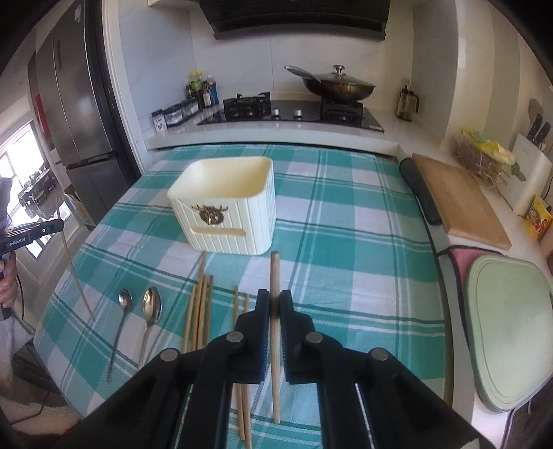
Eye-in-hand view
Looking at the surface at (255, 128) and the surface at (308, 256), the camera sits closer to the surface at (308, 256).
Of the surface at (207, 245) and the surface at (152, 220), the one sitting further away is the surface at (152, 220).
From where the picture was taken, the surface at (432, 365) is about 21 cm away.
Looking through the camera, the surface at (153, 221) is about 46 cm away.
